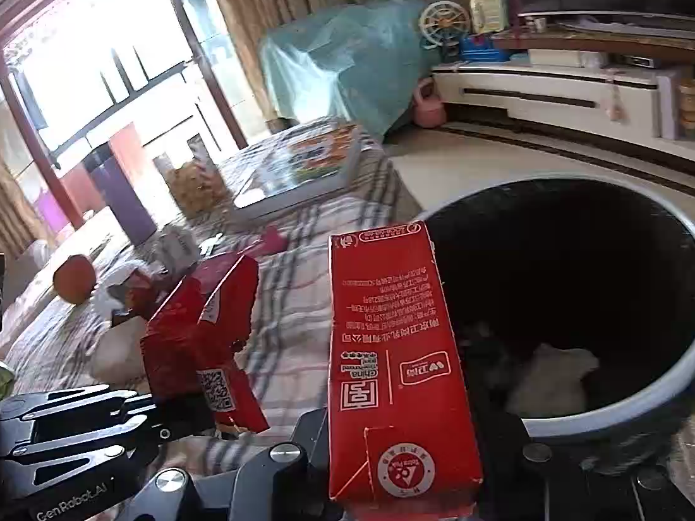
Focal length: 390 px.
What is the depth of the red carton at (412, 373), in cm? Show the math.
Physical size ~ 3.1 cm
Opposite edges: (328, 388), (461, 366)
Size in the image = sqrt((461 - 328)**2 + (388 - 366)**2) = 135 px
Depth = focal length * physical size / size in the image = 390 * 3.1 / 135 = 9.0 cm
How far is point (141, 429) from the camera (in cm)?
12.4
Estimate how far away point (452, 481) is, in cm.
7.1
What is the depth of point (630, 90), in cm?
99.6
